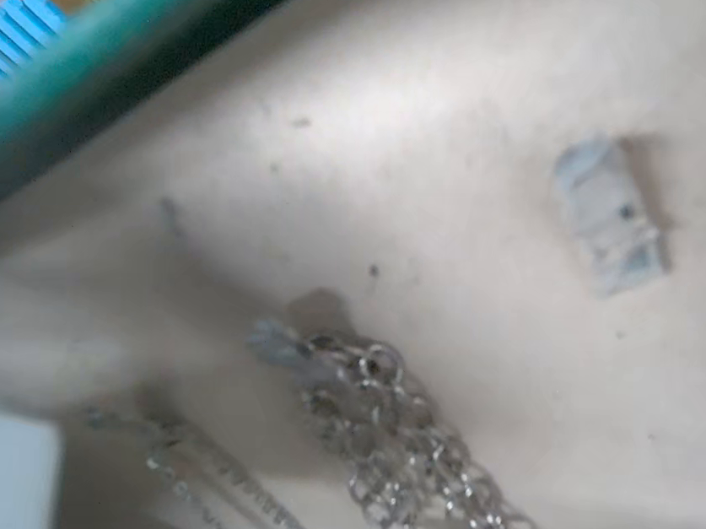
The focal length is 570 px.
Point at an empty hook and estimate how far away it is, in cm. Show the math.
Position in the image: (613, 219)
Edge pixels: (577, 144), (640, 285)
Apparent size = √((640 - 577)² + (285 - 144)²) = 154 px
Actual size ≈ 1.7 cm
Distance = focal length × actual size / apparent size = 570 × 1.7 / 154 = 6.3 cm
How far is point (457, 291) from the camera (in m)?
0.070
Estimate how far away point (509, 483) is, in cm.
9.2
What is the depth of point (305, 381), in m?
0.088
